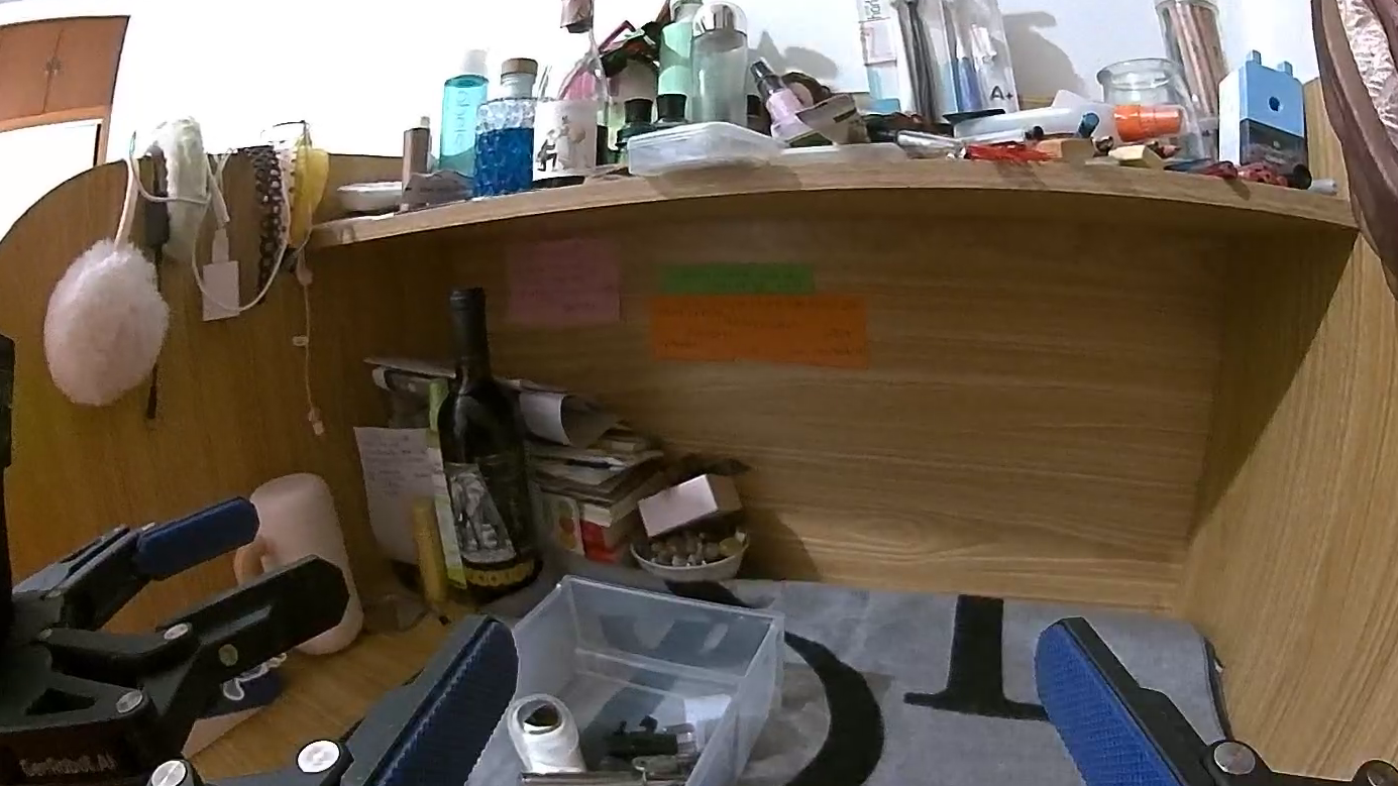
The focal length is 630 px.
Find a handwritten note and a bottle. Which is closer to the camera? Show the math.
Handwritten note: pixel (730, 327), depth ≈ 55.7 cm
Bottle: pixel (484, 454), depth ≈ 44.9 cm
Comparison: 44.9 < 55.7
Answer: bottle
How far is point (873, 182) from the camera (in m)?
0.28
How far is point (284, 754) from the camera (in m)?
0.31
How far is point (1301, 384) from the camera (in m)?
0.28
